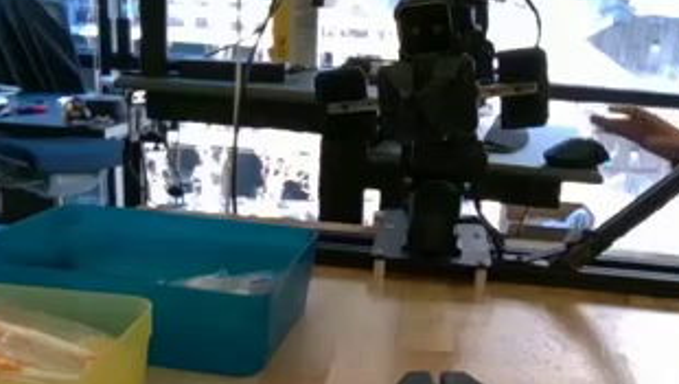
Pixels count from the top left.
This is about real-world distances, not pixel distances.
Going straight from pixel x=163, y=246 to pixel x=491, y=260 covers 338 mm.
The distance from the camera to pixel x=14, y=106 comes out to 2243 mm.
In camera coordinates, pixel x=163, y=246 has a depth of 691 mm.
